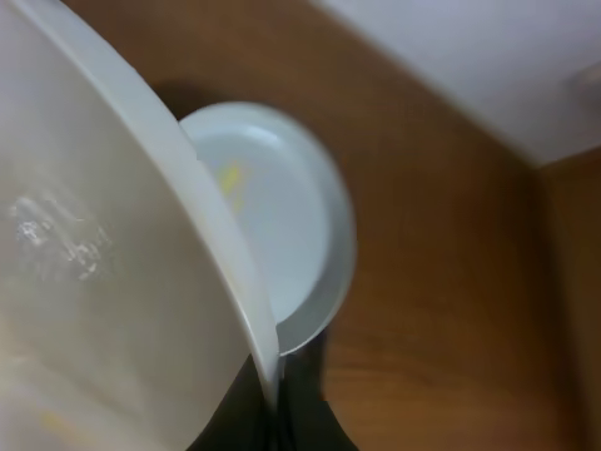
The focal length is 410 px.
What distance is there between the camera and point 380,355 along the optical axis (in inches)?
15.64

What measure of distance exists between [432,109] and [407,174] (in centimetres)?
15.8

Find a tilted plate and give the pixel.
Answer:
(39, 238)

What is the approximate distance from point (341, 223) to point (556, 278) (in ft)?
1.847

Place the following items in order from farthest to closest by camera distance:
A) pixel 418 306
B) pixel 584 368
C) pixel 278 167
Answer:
pixel 584 368 → pixel 418 306 → pixel 278 167

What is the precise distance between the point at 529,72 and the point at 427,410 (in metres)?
0.475

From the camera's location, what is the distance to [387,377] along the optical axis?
39.6 cm

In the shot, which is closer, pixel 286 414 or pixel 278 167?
pixel 286 414

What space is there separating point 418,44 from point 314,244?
0.341 meters

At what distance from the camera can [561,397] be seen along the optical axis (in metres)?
0.623

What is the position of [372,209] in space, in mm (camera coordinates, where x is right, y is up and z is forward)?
(79, 17, 455)

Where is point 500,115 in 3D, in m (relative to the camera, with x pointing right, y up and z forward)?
(0.322, 0.177, 0.676)

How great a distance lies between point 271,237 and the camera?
0.344 m

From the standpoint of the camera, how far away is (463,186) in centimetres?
61.4

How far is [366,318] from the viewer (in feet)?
1.312

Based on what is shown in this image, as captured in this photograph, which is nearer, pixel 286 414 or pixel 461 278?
pixel 286 414

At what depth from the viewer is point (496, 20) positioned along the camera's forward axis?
0.507 m

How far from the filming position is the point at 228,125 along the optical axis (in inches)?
12.60
